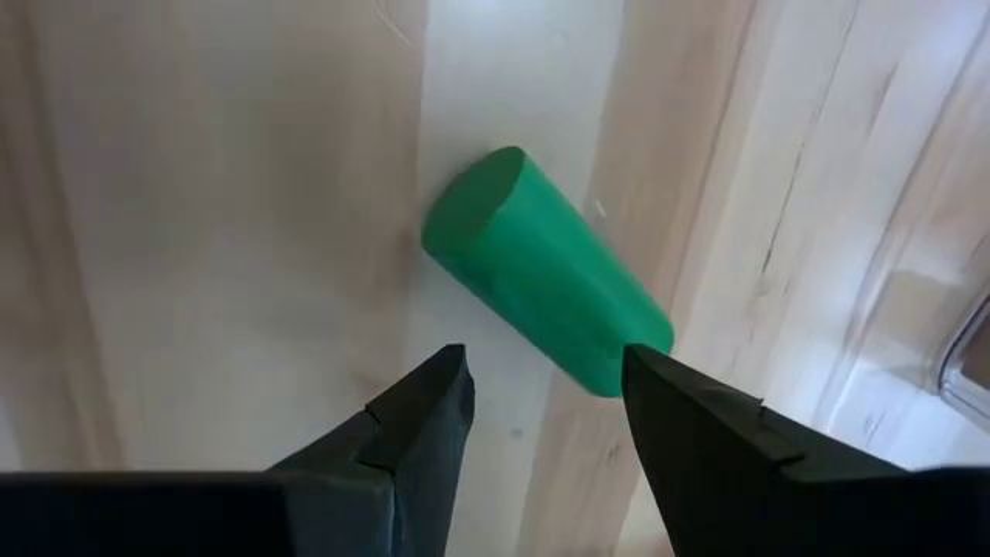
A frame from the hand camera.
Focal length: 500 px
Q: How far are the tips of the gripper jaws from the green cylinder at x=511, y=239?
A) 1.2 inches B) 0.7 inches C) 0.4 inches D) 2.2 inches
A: A
